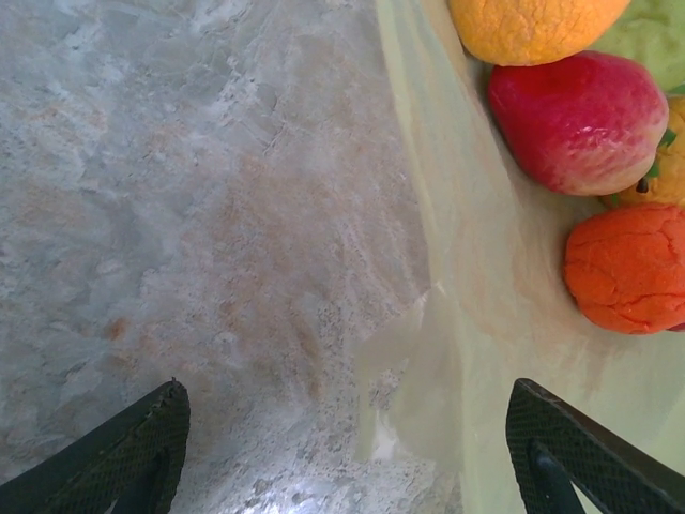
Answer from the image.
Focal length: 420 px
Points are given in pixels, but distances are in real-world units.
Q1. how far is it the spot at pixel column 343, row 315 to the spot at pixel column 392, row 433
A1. Around 0.043 metres, point to point.

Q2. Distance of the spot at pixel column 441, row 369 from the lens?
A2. The camera is 0.153 metres from the spot at pixel column 441, row 369.

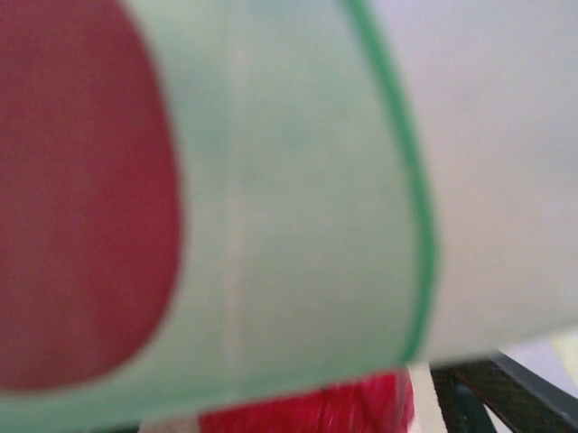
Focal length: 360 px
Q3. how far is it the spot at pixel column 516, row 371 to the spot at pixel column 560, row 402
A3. Around 0.010 metres, point to point.

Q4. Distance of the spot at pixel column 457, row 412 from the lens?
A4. The camera is 0.082 metres from the spot at pixel column 457, row 412.

